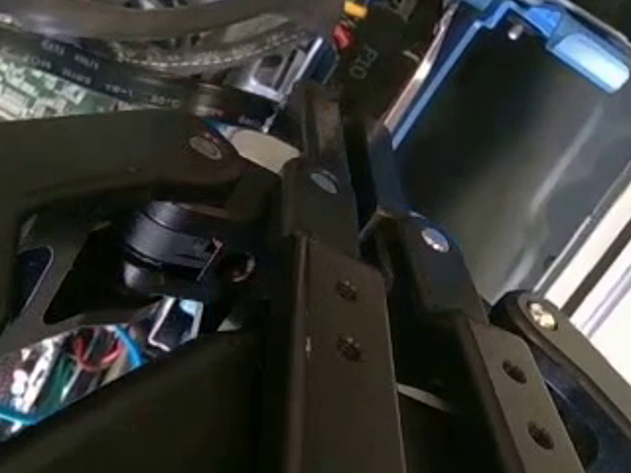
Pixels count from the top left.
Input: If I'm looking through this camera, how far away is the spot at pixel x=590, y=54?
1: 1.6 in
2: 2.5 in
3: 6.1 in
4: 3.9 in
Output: 3
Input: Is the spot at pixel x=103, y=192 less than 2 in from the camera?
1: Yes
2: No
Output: 2
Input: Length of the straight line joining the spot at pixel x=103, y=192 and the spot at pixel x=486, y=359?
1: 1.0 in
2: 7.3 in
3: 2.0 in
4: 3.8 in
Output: 3
